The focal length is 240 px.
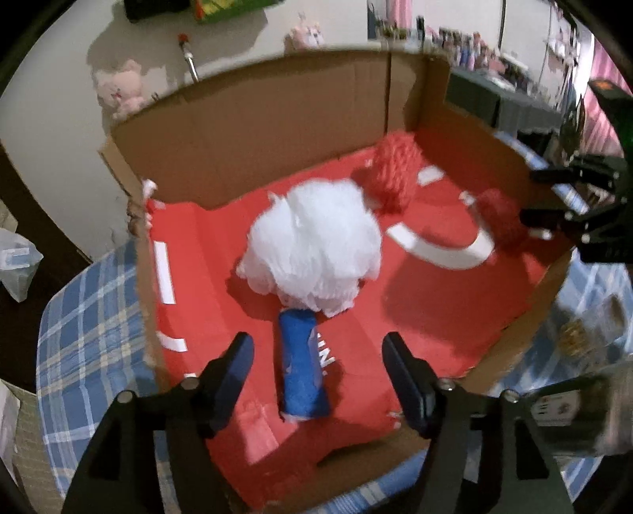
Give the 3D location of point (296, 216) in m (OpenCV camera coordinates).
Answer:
(-0.012, -0.034, 0.137)

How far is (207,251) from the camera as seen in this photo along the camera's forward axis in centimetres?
19.4

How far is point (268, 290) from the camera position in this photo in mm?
159

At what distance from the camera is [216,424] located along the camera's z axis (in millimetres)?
64

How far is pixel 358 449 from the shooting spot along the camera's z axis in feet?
0.382

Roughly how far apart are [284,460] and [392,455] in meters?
0.063

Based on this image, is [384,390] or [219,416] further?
[384,390]

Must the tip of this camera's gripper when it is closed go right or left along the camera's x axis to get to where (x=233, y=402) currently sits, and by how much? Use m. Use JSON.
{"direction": "left", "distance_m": 0.032}

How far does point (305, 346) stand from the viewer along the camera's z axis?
14.9 cm

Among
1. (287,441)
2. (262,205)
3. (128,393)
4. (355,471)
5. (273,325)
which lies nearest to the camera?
(128,393)

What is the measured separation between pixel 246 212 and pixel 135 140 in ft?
0.442

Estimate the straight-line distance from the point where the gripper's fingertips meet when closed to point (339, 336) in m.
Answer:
0.040

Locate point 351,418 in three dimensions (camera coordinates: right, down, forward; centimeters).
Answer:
(2.2, 9.3, 13.6)

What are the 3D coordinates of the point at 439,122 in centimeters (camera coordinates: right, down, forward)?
(16.3, -20.2, 24.6)

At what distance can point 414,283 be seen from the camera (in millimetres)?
182

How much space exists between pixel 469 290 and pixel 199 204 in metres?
0.269

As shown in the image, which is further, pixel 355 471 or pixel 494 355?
pixel 494 355

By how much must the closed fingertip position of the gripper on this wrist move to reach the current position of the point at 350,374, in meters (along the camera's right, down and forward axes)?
(0.023, 0.032, 0.022)

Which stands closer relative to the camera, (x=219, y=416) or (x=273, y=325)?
(x=219, y=416)

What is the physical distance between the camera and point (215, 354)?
0.465 feet

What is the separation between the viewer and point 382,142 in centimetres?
20.5

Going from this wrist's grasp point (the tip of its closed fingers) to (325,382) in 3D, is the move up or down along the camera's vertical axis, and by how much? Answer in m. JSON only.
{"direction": "down", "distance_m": 0.037}

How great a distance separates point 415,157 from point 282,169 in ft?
0.462

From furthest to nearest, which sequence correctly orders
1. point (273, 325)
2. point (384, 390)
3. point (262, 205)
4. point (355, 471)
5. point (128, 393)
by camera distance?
point (262, 205)
point (273, 325)
point (384, 390)
point (355, 471)
point (128, 393)

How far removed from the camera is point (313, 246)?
135mm

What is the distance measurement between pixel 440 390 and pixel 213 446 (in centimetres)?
10.9

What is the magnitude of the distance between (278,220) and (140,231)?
0.108 meters
